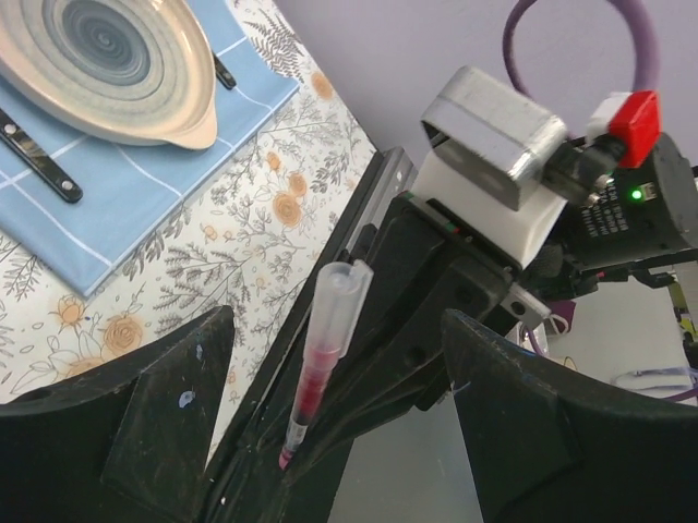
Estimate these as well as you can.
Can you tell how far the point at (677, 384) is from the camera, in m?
Roughly 2.184 m
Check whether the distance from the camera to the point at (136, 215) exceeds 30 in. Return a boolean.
False
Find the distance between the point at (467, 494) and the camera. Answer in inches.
Roughly 23.4 in
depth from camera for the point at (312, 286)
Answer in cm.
Roughly 47.1 cm
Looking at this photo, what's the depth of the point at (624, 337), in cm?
Roughly 251.0 cm
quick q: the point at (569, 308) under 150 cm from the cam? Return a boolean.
False
